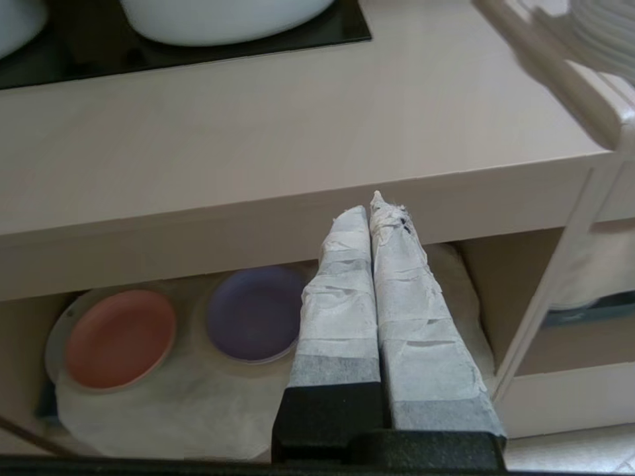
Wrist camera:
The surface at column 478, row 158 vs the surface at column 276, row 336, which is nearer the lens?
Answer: surface at column 478, row 158
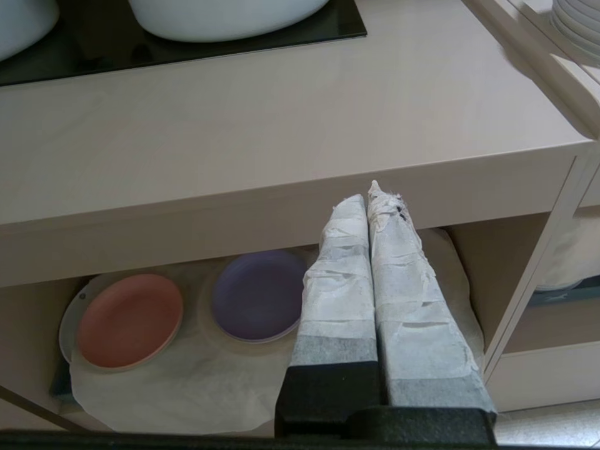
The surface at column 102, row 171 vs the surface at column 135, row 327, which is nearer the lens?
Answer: surface at column 102, row 171
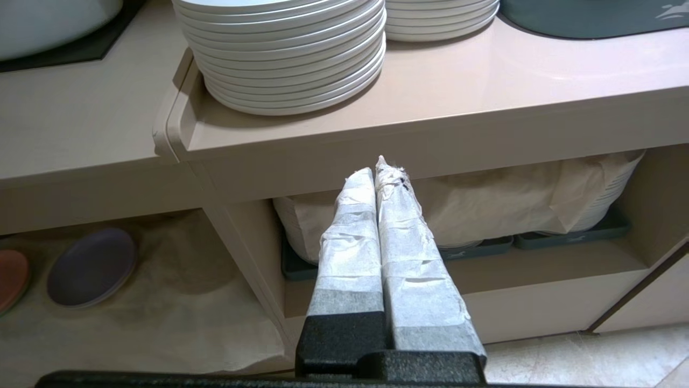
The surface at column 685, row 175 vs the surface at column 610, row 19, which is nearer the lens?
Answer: surface at column 610, row 19
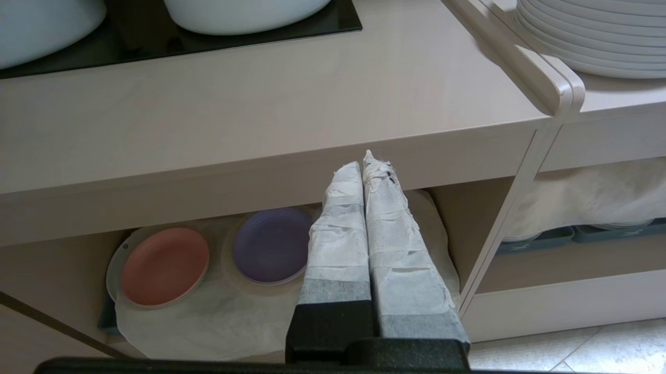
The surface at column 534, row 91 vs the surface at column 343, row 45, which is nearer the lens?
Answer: surface at column 534, row 91
